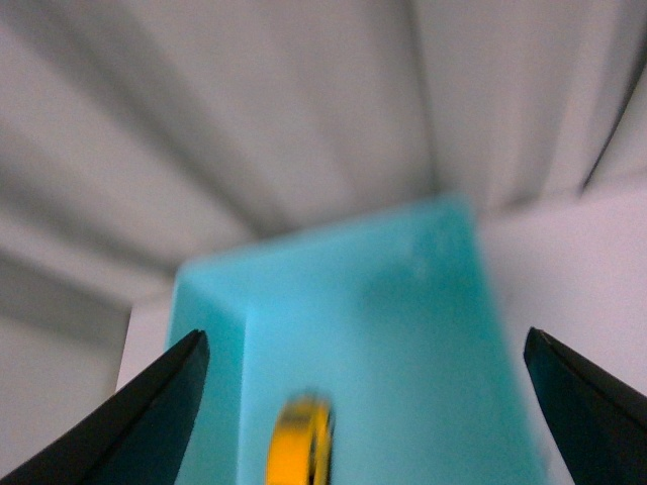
Along the gripper's pointing direction, how far is the fingertip plane from the toy at <300, 444>? 3.9 in
How far does the toy at <300, 444> sit to either side of the jaws? left by 1.0 in
Which vertical way does the arm shift, in its camera's picture, to aim straight at the toy at <300, 444>? down
